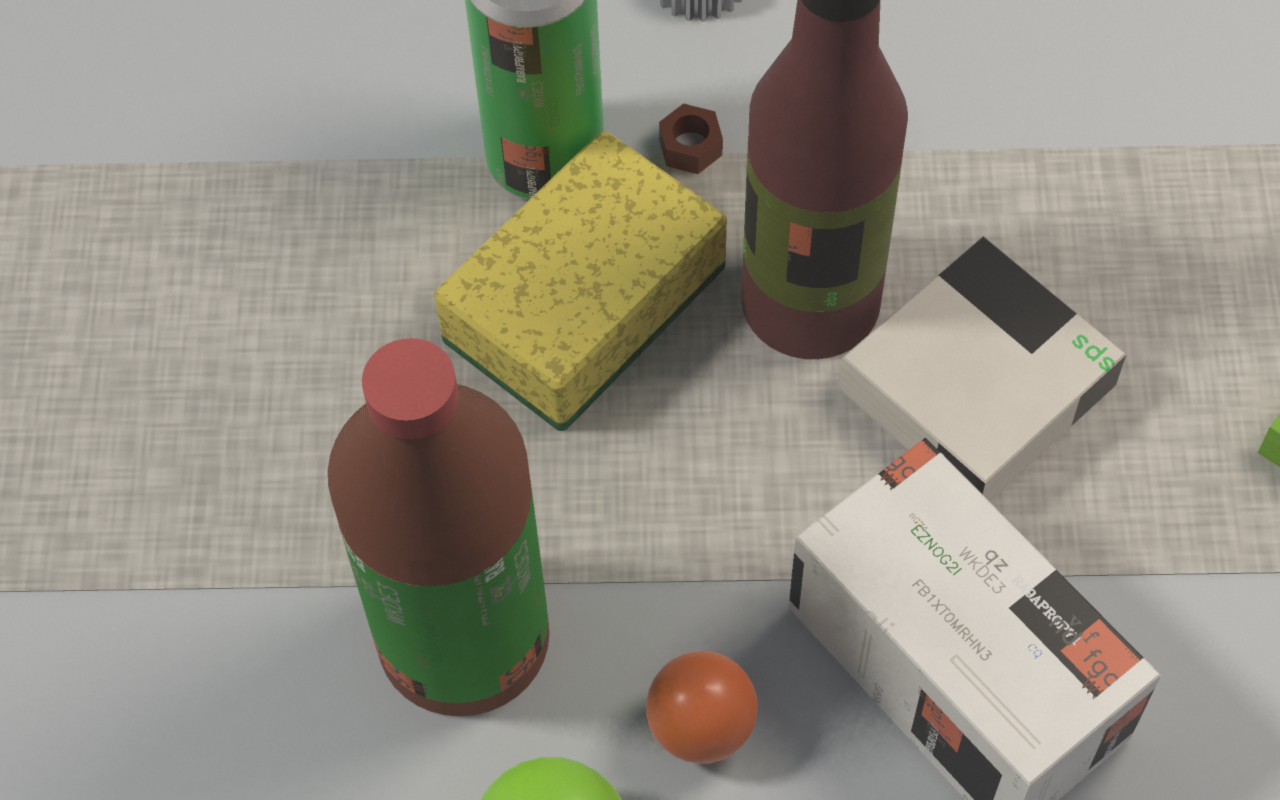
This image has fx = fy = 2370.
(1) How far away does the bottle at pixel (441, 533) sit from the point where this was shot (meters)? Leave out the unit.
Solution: 0.792
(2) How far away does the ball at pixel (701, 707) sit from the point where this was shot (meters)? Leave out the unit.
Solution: 0.886
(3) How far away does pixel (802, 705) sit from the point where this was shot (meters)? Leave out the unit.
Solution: 0.930
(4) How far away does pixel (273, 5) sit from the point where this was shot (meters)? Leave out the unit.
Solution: 1.096
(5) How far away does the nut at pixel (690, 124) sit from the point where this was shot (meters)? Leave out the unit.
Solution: 1.052
